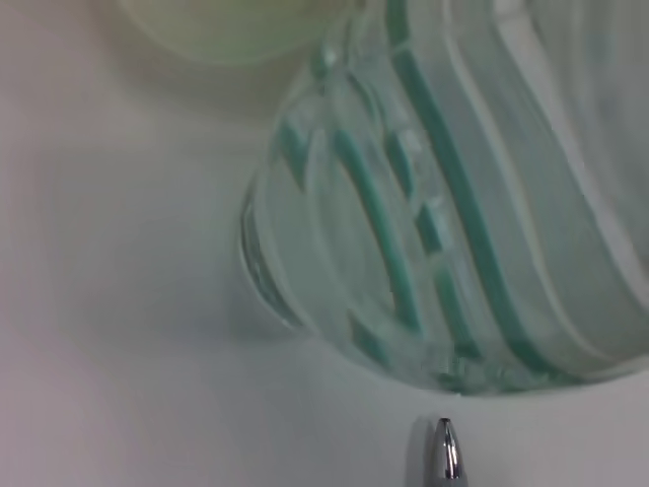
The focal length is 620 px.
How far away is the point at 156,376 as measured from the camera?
18.0 centimetres

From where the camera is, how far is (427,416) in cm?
19.1

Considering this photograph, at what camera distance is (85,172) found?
7.12 inches

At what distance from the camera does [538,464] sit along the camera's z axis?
0.196m

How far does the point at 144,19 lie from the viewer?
186mm

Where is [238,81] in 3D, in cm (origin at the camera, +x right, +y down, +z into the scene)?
(-2.4, -5.0, 18.9)

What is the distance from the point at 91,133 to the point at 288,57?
6.3 cm

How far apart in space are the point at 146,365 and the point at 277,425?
4.2 centimetres

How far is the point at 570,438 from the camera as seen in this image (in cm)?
19.8

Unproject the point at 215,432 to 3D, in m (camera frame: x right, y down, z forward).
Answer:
(-0.030, 0.054, 0.181)

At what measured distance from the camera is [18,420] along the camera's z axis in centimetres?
17.3

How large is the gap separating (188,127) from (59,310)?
65 mm

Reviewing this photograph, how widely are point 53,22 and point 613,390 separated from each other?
0.677 ft

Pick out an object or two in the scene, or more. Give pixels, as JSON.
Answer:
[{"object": "bottle", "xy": [456, 204]}]

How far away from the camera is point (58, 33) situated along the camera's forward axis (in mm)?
182
